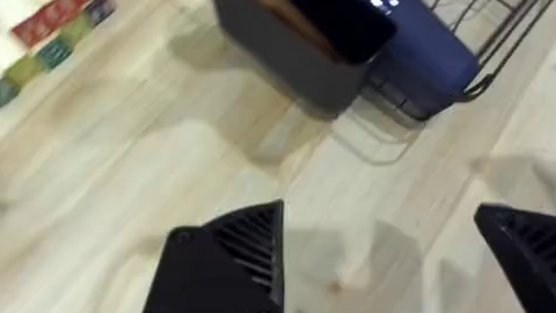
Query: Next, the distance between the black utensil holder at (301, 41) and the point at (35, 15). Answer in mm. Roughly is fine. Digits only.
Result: 226
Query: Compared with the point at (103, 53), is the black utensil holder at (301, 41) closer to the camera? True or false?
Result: True.
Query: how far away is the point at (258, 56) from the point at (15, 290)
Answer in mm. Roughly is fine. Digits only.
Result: 271
